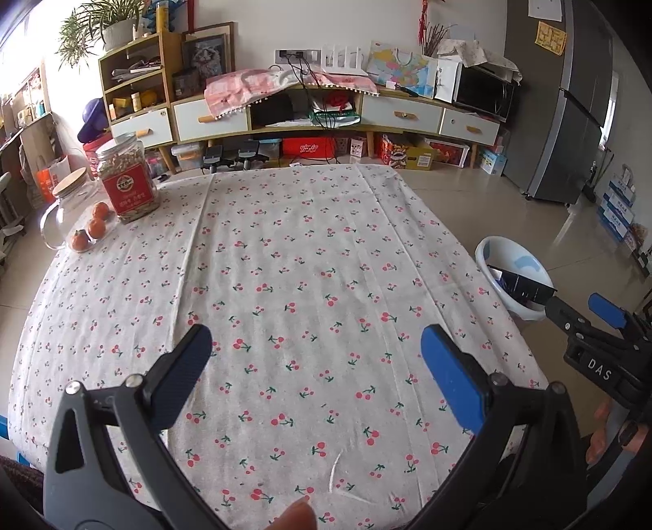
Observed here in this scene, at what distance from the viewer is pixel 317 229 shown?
0.363 meters

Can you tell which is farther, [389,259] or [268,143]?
[268,143]

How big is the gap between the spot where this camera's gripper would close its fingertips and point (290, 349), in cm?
12.1

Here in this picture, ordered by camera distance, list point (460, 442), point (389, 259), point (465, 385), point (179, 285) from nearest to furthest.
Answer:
point (465, 385)
point (460, 442)
point (179, 285)
point (389, 259)

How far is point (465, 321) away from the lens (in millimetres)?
252

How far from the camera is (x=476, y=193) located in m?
1.145

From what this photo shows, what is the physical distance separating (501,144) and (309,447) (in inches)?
75.36

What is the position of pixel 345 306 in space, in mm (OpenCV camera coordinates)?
(33, 55, 272)

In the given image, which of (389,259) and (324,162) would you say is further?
(324,162)

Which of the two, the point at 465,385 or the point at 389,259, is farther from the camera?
the point at 389,259

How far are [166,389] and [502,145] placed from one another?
1972mm

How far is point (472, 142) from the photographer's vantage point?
126.0 cm

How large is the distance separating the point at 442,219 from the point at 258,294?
2.983 ft

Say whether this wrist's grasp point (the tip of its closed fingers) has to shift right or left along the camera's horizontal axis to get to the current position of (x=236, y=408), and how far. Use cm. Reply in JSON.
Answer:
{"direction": "left", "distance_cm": 7.1}

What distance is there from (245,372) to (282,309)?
81mm

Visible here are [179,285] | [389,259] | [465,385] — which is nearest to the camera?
[465,385]

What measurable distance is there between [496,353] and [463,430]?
0.106 metres

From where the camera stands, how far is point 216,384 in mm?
202

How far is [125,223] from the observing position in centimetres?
36.6

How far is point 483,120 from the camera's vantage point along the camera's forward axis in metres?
1.098

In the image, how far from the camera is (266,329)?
0.818 feet

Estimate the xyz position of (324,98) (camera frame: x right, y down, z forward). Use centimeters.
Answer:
(4.8, -81.3, 111.5)

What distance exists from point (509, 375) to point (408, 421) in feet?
0.461

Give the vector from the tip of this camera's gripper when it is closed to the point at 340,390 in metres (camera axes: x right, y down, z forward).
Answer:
(0.023, 0.087, 0.074)

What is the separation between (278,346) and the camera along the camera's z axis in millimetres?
237

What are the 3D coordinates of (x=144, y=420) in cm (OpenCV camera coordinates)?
(-4.7, 4.5, 4.6)

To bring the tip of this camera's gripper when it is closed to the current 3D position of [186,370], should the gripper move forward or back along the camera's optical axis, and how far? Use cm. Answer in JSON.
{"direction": "back", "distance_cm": 5.0}
